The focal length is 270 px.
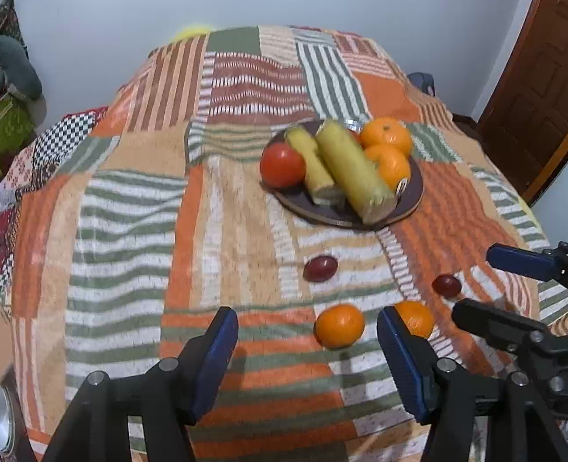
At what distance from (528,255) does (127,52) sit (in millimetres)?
1476

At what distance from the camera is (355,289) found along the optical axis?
0.21 metres

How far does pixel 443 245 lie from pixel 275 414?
220 millimetres

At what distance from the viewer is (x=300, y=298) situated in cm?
20.8

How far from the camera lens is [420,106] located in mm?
457

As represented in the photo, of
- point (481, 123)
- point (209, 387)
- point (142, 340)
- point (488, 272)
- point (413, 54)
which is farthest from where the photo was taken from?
point (481, 123)

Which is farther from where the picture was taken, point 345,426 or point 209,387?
point 345,426

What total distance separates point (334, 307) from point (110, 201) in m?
0.25

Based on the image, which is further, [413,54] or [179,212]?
[413,54]

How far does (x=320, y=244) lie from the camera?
237 mm

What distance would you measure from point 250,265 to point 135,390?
0.548 feet

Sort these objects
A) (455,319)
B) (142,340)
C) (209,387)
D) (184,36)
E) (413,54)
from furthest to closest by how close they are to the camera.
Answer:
(413,54) > (184,36) > (142,340) > (455,319) > (209,387)

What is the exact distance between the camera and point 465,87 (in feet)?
4.97

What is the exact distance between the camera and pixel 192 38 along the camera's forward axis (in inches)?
17.04

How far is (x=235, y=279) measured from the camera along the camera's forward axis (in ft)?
0.72

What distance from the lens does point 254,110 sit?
39.4cm

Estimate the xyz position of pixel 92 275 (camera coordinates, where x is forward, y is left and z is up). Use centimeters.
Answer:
(21.0, 18.8, -4.0)

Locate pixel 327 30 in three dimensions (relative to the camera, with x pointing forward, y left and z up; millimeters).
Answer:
(586, -105, 557)

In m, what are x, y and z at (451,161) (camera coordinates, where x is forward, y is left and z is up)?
(0.348, -0.257, 0.112)

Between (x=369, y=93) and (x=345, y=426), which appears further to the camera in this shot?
(x=369, y=93)

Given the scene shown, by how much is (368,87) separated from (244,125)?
0.892 feet

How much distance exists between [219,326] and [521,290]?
1.002ft

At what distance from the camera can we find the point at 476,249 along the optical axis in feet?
0.77
